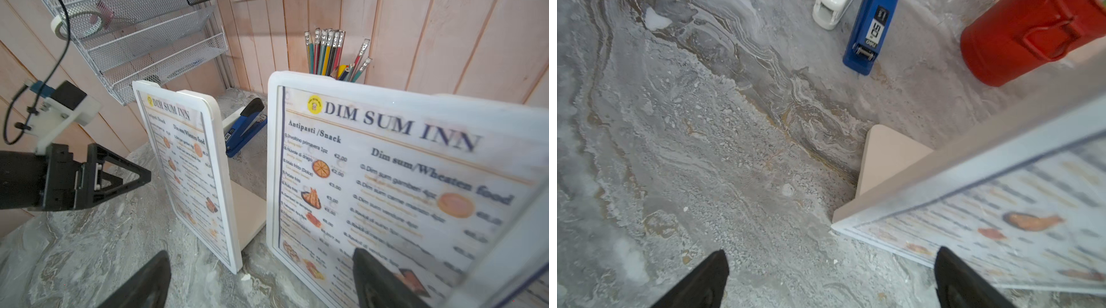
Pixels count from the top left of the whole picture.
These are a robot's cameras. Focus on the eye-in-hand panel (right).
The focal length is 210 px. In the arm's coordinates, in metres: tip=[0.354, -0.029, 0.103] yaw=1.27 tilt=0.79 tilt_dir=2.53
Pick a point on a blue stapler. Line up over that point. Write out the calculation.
Blue stapler: at (874, 22)
Going straight down, the gripper lands at: (798, 231)
Offset right in the image ≈ 0.059 m
Offset up in the image ≈ 0.175 m
Image right, in the arm's axes = (cos(yaw), sin(yaw)) = (cos(1.27), sin(1.27)) = (0.296, 0.955)
Image up, in the arm's axes = (-sin(yaw), cos(yaw)) = (-0.955, 0.296)
Move = offset right × image right + offset up × image up = 0.059 × (0.296, 0.955) + 0.175 × (-0.955, 0.296) = (-0.150, 0.108) m
Goal = tip + move = (0.354, -0.029) + (-0.150, 0.108) = (0.204, 0.079) m
Length of the move = √((-0.150)² + 0.108²) = 0.185 m
Lined up before moving (within 0.02 m)? 0.185 ≥ 0.02, so no
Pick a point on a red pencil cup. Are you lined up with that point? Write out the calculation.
Red pencil cup: at (1031, 28)
Going straight down, the gripper lands at: (798, 231)
Offset right in the image ≈ 0.211 m
Offset up in the image ≈ 0.176 m
Image right, in the arm's axes = (cos(yaw), sin(yaw)) = (cos(1.27), sin(1.27)) = (0.296, 0.955)
Image up, in the arm's axes = (-sin(yaw), cos(yaw)) = (-0.955, 0.296)
Move = offset right × image right + offset up × image up = 0.211 × (0.296, 0.955) + 0.176 × (-0.955, 0.296) = (-0.106, 0.254) m
Goal = tip + move = (0.354, -0.029) + (-0.106, 0.254) = (0.248, 0.225) m
Length of the move = √((-0.106)² + 0.254²) = 0.275 m
Lined up (within 0.02 m)? 0.275 ≥ 0.02, so no
